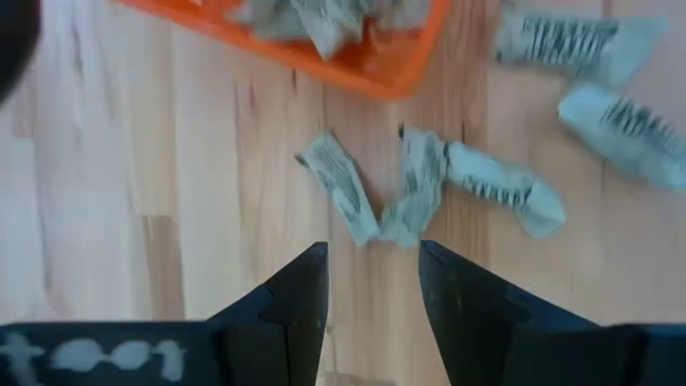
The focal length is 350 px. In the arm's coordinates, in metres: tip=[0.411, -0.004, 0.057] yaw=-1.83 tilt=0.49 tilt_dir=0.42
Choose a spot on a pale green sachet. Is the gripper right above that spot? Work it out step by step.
Pale green sachet: pixel (625, 132)
Spot straight below the gripper: (404, 240)
Offset right in the image ≈ 0.085 m
Offset up in the image ≈ 0.043 m
Image right, in the arm's axes = (cos(yaw), sin(yaw)) = (cos(-1.83), sin(-1.83)) = (-0.256, -0.967)
Image up, in the arm's axes = (-sin(yaw), cos(yaw)) = (0.967, -0.256)
Move = offset right × image right + offset up × image up = 0.085 × (-0.256, -0.967) + 0.043 × (0.967, -0.256) = (0.020, -0.093) m
New position = tip + move = (0.411, -0.004) + (0.020, -0.093) = (0.431, -0.097) m
Length of the move = √(0.020² + (-0.093)²) = 0.095 m
Lined up (within 0.02 m)? 0.095 ≥ 0.02, so no
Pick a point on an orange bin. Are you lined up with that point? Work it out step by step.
Orange bin: pixel (375, 68)
Spot straight below the gripper: (404, 240)
Offset right in the image ≈ -0.012 m
Offset up in the image ≈ 0.081 m
Image right, in the arm's axes = (cos(yaw), sin(yaw)) = (cos(-1.83), sin(-1.83)) = (-0.256, -0.967)
Image up, in the arm's axes = (-sin(yaw), cos(yaw)) = (0.967, -0.256)
Move = offset right × image right + offset up × image up = -0.012 × (-0.256, -0.967) + 0.081 × (0.967, -0.256) = (0.081, -0.009) m
New position = tip + move = (0.411, -0.004) + (0.081, -0.009) = (0.492, -0.013) m
Length of the move = √(0.081² + (-0.009)²) = 0.081 m
Lined up (within 0.02 m)? 0.081 ≥ 0.02, so no
